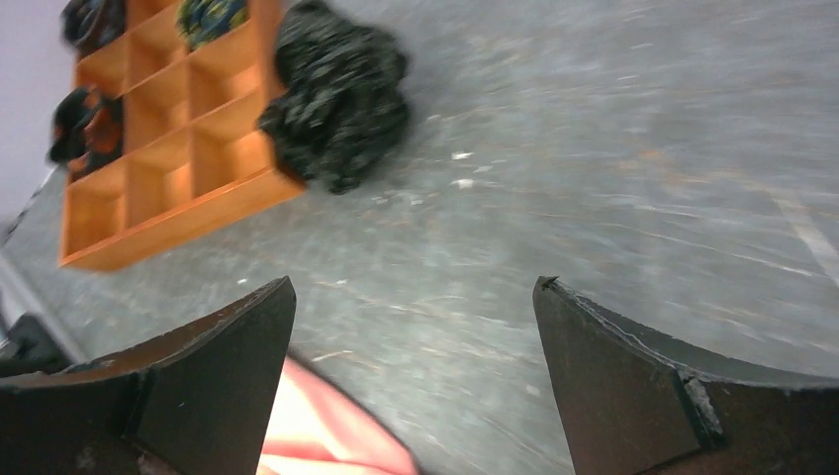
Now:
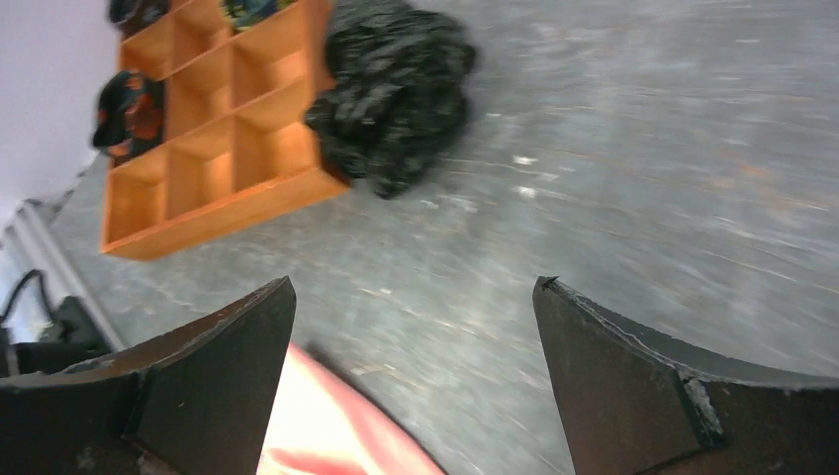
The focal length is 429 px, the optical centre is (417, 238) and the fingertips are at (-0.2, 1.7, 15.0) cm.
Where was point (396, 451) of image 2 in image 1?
[355, 428]
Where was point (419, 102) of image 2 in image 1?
[360, 104]
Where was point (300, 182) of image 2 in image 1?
[257, 185]
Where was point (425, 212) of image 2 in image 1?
[375, 207]
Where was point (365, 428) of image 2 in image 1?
[326, 410]
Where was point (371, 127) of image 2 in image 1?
[318, 128]
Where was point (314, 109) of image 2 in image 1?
[266, 115]
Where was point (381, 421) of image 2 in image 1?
[340, 401]
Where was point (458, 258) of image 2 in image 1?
[406, 247]
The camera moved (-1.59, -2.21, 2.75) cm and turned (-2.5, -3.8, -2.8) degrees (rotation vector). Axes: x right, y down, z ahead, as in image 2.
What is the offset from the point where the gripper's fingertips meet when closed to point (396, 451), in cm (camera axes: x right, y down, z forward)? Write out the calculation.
Match in image 1: (355, 428)
Lens distortion: small
With the camera's turn undone = (355, 428) rotated by (2.5, 3.8, 2.8) degrees = (376, 402)
Shift in y = 402 - 451 = -49 px
Pixels from centre = 402 - 238 = 164 px
Depth = (focal length × move down - pixels from centre × move ahead) / shift = (429 × (-2.21) - 164 × 2.75) / (-49) = (-948.09 - 451) / (-49) = -1399.09 / (-49) = 28.6 cm
Right of the camera = (x - centre x) × depth / focal length = (396 - 417) × 28.6 / 429 = -1.4 cm
Down from the camera = (y - centre y) × depth / focal length = (451 - 238) × 28.6 / 429 = 14.2 cm
Offset = (right, down, depth) - fingertips = (-1.4, 14.2, 28.6) - (-0.2, 1.7, 15.0) = (-1.2, 12.5, 13.6) cm
Between the fingers? no
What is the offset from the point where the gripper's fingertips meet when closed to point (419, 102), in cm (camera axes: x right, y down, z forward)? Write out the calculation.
Match in image 1: (360, 104)
Lens distortion: small
With the camera's turn undone = (360, 104) rotated by (2.5, 3.8, 2.8) degrees = (395, 82)
Shift in x = 395 - 419 = -24 px
Pixels from centre = 395 - 417 = -22 px
Depth = (focal length × move right - pixels from centre × move ahead) / shift = (429 × (-1.59) - (-22) × 2.75) / (-24) = (-682.11 - (-60.5)) / (-24) = -621.61 / (-24) = 25.9 cm
Right of the camera = (x - centre x) × depth / focal length = (419 - 417) × 25.9 / 429 = 0.1 cm
Down from the camera = (y - centre y) × depth / focal length = (102 - 238) × 25.9 / 429 = -8.2 cm
Offset = (right, down, depth) - fingertips = (0.1, -8.2, 25.9) - (-0.2, 1.7, 15.0) = (0.3, -9.9, 10.9) cm
Between the fingers? no
